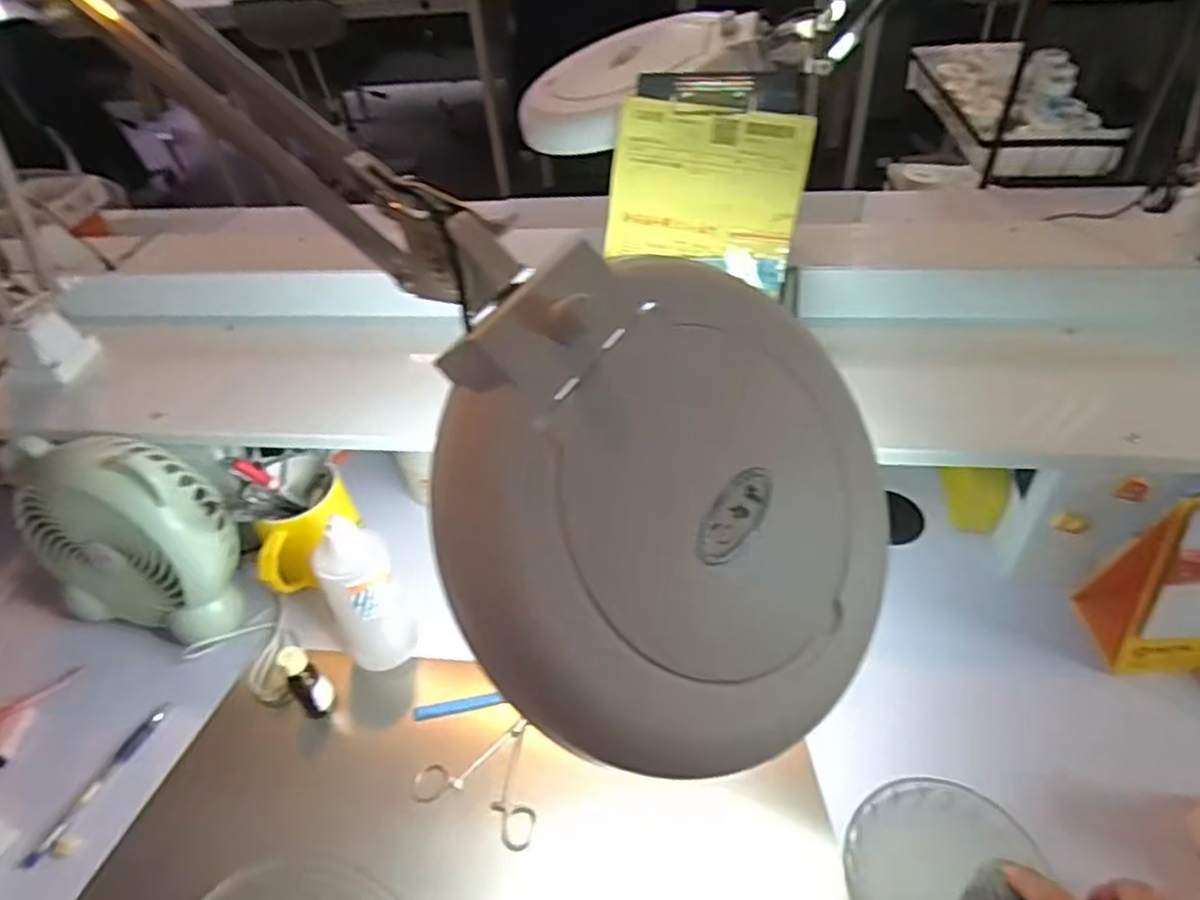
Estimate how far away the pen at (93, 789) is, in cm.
59.4
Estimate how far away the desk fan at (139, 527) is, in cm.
65.0
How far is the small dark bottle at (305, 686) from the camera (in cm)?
59.9
